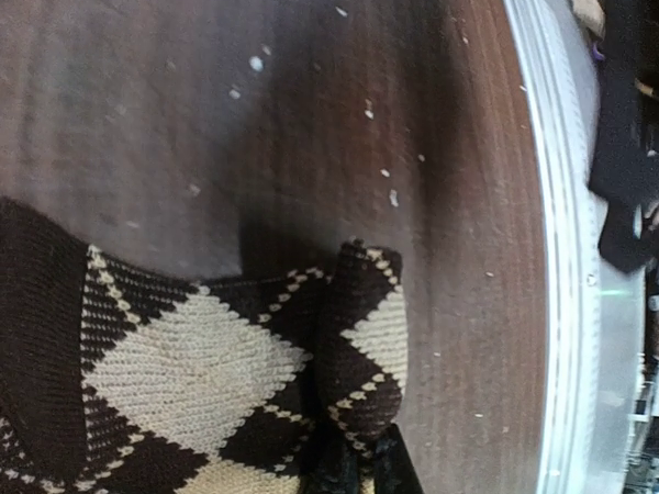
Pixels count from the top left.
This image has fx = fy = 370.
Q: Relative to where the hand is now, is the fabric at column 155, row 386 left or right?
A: left
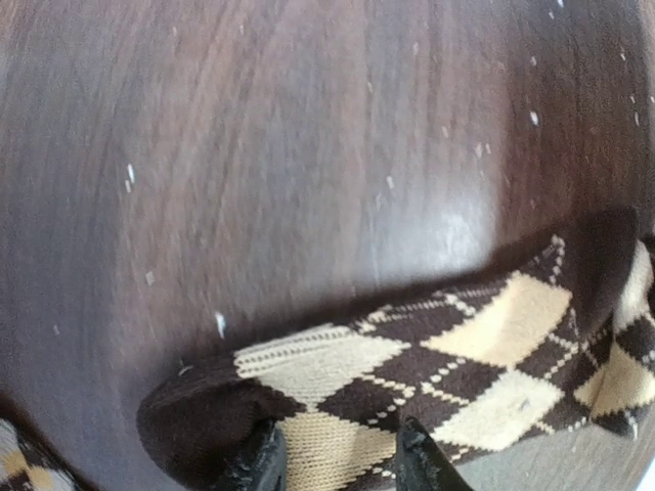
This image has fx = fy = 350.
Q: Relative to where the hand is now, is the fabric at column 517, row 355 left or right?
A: right
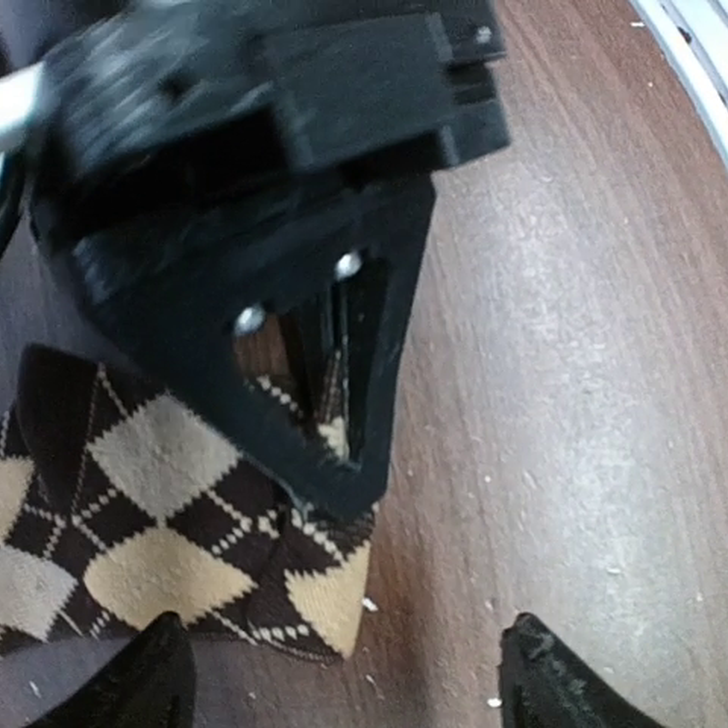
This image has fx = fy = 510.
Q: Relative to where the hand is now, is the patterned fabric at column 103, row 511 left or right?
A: left
